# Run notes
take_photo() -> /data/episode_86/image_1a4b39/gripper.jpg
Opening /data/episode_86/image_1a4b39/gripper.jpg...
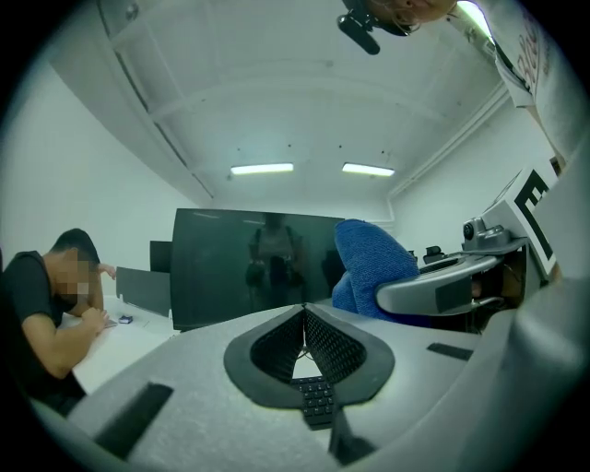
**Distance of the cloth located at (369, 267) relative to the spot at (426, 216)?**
3.830 m

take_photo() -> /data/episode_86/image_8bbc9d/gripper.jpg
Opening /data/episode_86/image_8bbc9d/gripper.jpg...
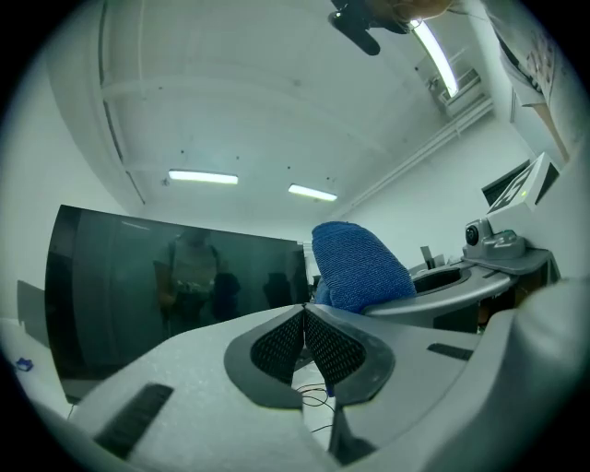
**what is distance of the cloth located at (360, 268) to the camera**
0.097 m

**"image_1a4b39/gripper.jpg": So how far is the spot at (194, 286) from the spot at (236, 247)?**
0.167 m

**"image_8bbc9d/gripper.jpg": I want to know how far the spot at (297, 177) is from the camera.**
3.089 m

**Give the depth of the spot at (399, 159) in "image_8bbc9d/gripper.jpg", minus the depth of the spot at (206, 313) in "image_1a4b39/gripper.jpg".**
2.382 m

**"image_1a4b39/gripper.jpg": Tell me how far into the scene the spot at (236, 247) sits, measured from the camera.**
0.385 m

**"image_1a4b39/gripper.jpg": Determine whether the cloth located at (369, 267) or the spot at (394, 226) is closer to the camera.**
the cloth located at (369, 267)

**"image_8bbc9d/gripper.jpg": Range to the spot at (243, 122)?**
1.718 m

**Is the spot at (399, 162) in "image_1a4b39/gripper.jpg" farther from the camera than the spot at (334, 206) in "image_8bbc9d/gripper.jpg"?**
no

